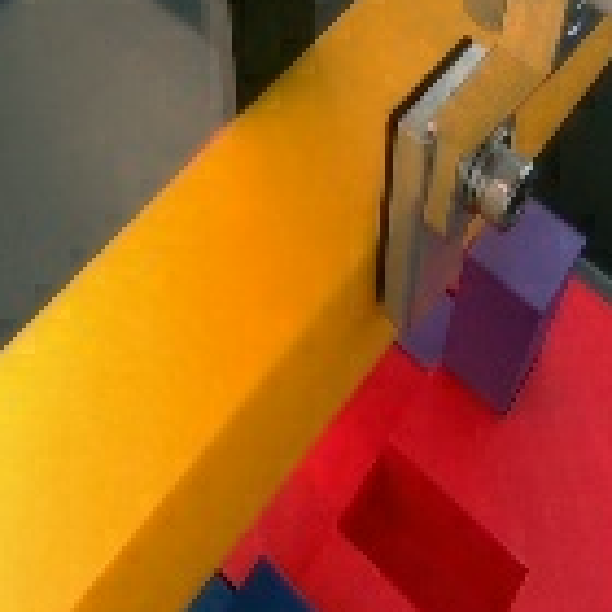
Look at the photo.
Which object lies further away from the lens, the point at (24, 150) or the point at (128, 443)?
=> The point at (24, 150).
The point at (54, 41) vs the point at (45, 434): is the first one nearer the camera? (Y/N)
=> N.
Is the point at (238, 456) nearer to the point the photo was taken from than the point at (522, 421)? (Y/N)
=> Y.
